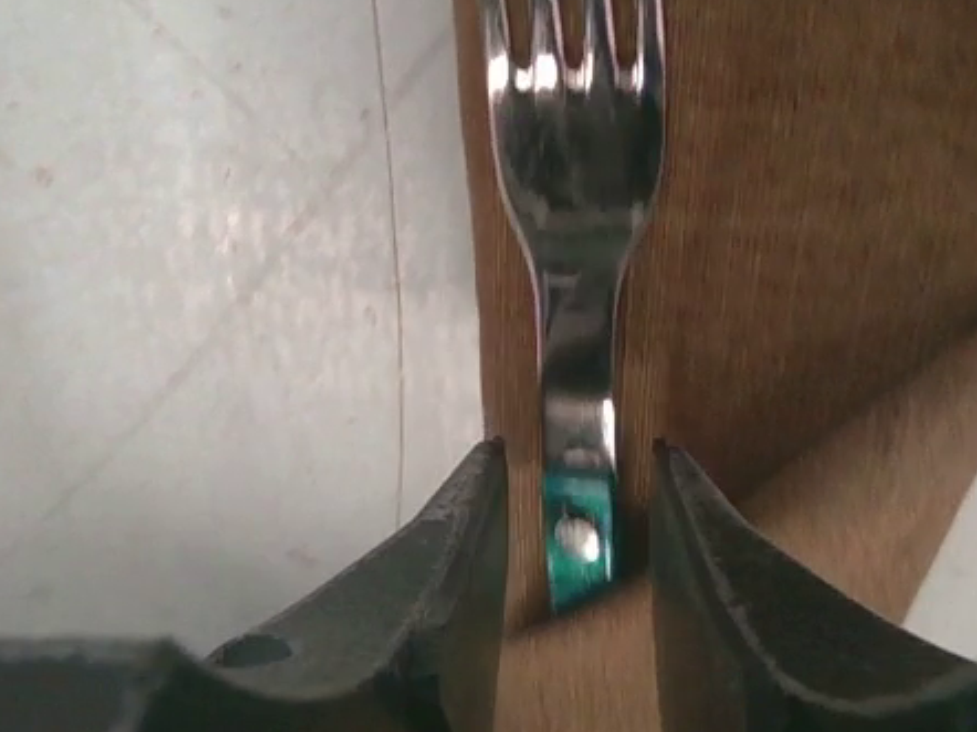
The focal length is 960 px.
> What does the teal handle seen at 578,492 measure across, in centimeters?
1 cm
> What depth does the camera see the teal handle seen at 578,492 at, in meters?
0.14 m
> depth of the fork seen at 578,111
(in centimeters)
12 cm
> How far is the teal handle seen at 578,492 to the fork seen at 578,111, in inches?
2 in
